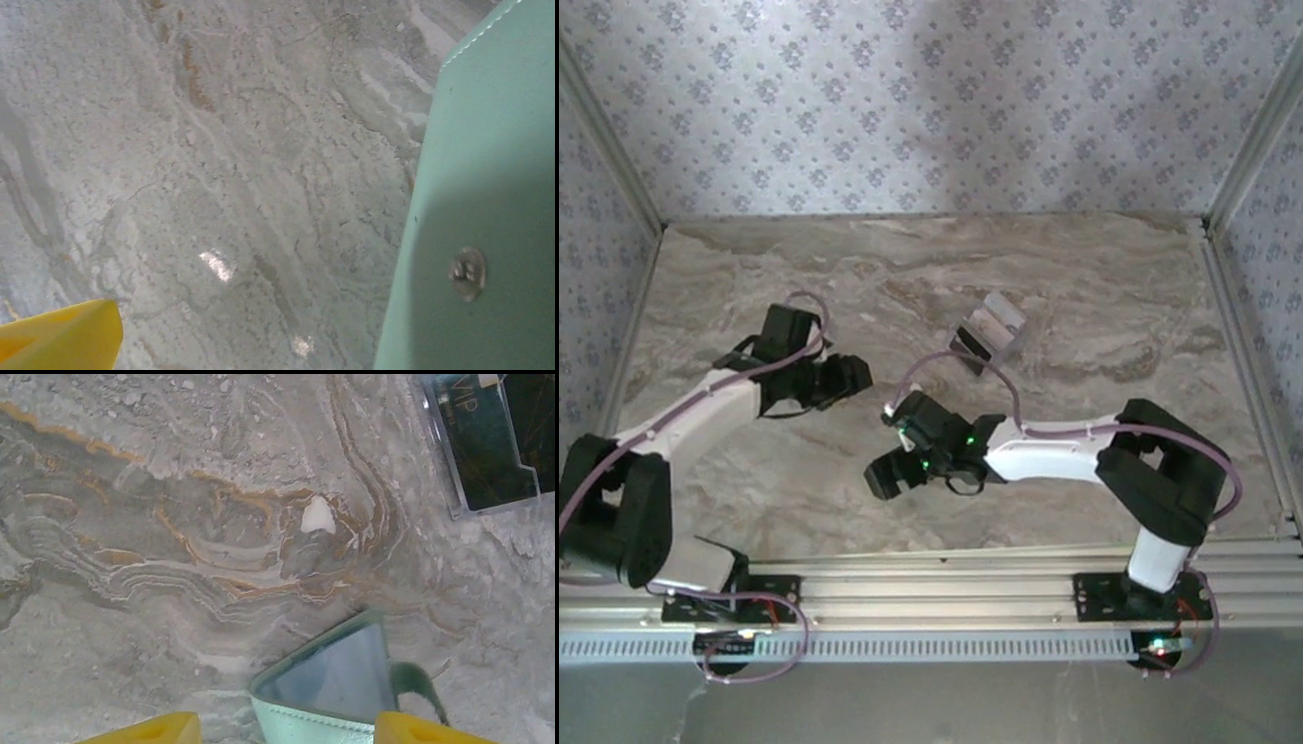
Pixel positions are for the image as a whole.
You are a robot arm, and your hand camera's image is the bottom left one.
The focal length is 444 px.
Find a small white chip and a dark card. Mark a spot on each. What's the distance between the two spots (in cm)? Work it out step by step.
Small white chip: at (317, 515), depth ≈ 21.0 cm
Dark card: at (502, 410), depth ≈ 22.9 cm
Offset in the image plane ≈ 11.4 cm
Depth offset = 22.9 - 21.0 = 1.9 cm
Distance = √(offset in the image plane² + depth offset²) = √(11.4² + 1.9²) = 11.6 cm
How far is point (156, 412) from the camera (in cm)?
15.9
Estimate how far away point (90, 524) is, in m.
0.151
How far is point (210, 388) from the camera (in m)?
0.170
